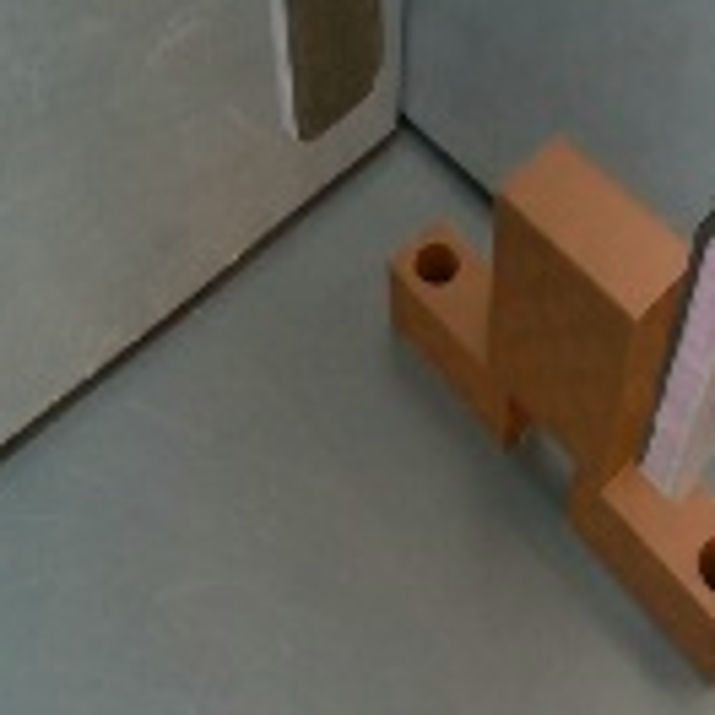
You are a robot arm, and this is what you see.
[INFO] depth at the surface at <213, 89> (inches): 15.6
[INFO] depth at the surface at <13, 278> (inches): 14.2
[INFO] depth at the surface at <343, 484> (inches): 13.6
[INFO] depth at the surface at <46, 641> (inches): 12.6
[INFO] depth at the surface at <268, 636> (inches): 12.4
[INFO] depth at the surface at <576, 381> (inches): 11.2
[INFO] the surface at <360, 343> depth from viewpoint (inches): 15.0
[INFO] the surface at <213, 89> to the surface at <46, 641> straight line (inches): 7.6
